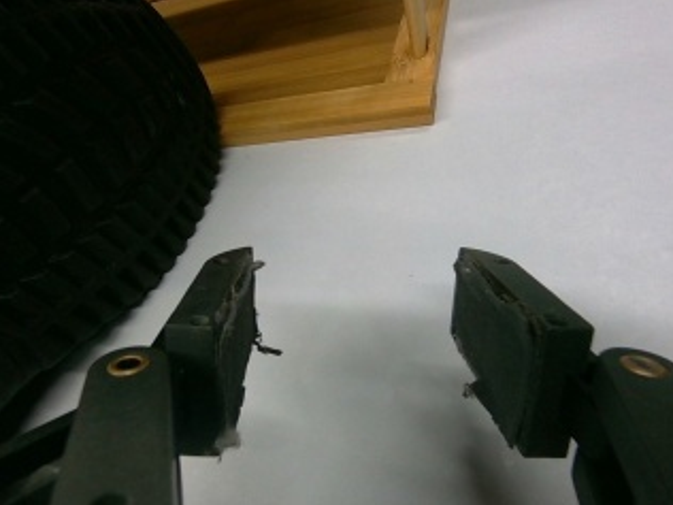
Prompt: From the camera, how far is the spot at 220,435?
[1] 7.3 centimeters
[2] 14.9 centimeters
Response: [1]

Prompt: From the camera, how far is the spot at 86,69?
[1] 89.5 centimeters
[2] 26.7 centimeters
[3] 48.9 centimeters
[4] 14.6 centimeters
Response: [4]

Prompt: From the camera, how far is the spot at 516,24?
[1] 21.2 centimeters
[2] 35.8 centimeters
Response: [1]

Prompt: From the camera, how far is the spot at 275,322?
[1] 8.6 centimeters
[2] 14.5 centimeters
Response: [2]

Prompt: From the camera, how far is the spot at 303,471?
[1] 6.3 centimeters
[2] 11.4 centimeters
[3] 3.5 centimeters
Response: [2]

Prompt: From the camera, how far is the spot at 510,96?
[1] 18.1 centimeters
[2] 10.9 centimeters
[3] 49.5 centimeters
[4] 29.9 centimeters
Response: [1]

